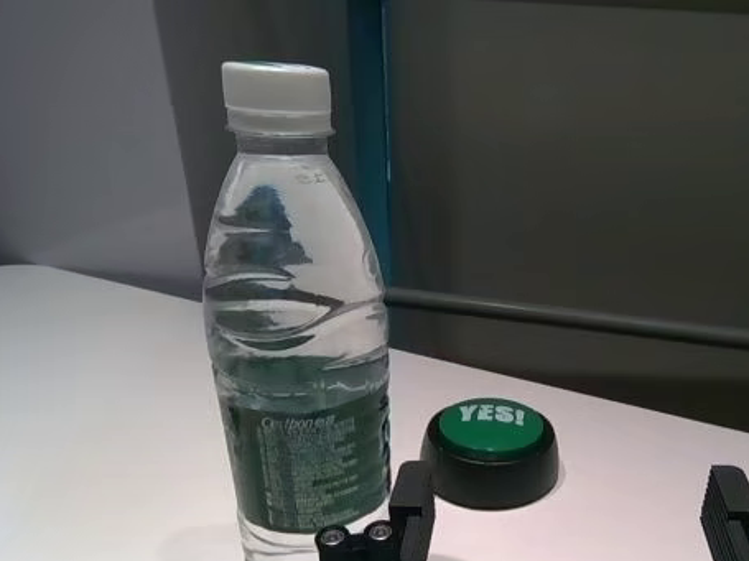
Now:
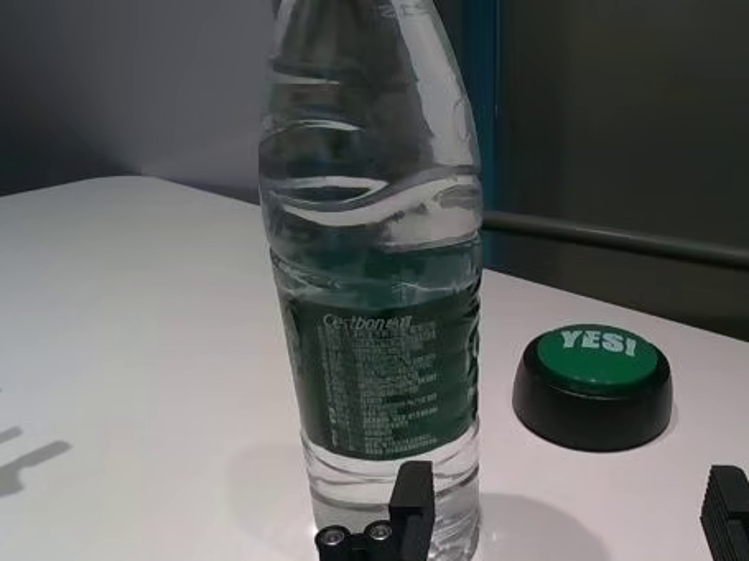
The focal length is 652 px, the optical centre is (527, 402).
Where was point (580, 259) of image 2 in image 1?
[476, 327]
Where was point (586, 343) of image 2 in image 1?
[481, 416]
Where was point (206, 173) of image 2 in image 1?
[104, 260]
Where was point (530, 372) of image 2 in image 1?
[434, 445]
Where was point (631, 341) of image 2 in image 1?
[520, 412]
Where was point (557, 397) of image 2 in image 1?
[458, 465]
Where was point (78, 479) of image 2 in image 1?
out of view
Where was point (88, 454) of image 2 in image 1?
[10, 549]
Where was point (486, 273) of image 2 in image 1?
[389, 352]
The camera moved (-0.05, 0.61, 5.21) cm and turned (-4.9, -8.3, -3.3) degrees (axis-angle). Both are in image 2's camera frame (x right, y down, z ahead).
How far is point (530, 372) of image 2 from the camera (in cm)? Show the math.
Match in image 1: (434, 445)
Lens distortion: small
Without the rotation = (434, 445) rotated by (4.9, 8.3, 3.3) degrees = (528, 386)
Parallax in y = 386 - 372 = 14 px
Pixels from centre = 386 - 402 = -16 px
Depth = (focal length * move down - pixels from centre * move ahead) / parallax = (652 * 0.61 - (-16) * 5.21) / 14 = (397.72 - (-83.36)) / 14 = 481.08 / 14 = 34.4 cm
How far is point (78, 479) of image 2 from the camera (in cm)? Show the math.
Match in image 1: out of view, so can't triangulate
Estimated depth: about 30.2 cm
